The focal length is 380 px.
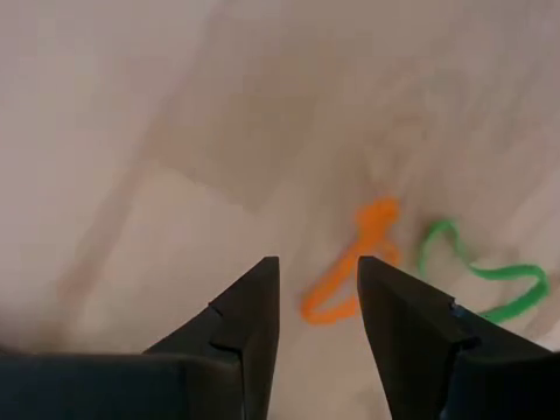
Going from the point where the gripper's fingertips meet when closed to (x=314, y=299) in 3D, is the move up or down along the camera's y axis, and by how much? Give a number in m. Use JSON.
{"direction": "down", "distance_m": 0.020}

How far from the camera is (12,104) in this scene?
5.36 inches

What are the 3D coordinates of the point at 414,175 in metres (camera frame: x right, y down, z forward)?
(0.054, -0.014, 0.150)

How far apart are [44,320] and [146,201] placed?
0.254 ft

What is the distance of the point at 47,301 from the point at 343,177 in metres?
0.139

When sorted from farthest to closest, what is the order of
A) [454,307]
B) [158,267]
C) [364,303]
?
1. [158,267]
2. [364,303]
3. [454,307]

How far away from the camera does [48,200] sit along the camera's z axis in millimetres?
149

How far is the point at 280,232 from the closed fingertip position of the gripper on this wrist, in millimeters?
50

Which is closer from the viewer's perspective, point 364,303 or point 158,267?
point 364,303

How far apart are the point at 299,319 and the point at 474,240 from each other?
8.4cm

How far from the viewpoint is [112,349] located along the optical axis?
6.91 inches

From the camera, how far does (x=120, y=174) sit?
0.146 meters

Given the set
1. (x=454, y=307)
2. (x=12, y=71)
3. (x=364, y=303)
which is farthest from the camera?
(x=12, y=71)

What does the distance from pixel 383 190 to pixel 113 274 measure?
0.119m

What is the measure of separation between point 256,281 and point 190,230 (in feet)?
0.251

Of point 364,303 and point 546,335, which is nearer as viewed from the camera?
point 364,303

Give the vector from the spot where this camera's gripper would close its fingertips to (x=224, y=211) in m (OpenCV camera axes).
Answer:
(-0.033, -0.019, 0.044)

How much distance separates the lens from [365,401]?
7.57 inches

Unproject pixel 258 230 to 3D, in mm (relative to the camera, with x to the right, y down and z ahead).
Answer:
(-9, 8, 157)

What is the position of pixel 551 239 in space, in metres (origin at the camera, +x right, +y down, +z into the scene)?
(0.118, 0.013, 0.162)

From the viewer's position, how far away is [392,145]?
0.145 metres

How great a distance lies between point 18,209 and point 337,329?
0.145 m

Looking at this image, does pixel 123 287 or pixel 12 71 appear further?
pixel 123 287

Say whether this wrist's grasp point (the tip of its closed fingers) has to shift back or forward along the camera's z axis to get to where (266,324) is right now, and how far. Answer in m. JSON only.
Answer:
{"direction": "back", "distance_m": 0.029}

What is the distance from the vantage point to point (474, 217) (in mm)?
157

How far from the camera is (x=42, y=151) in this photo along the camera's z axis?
0.142 metres

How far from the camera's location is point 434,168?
149mm
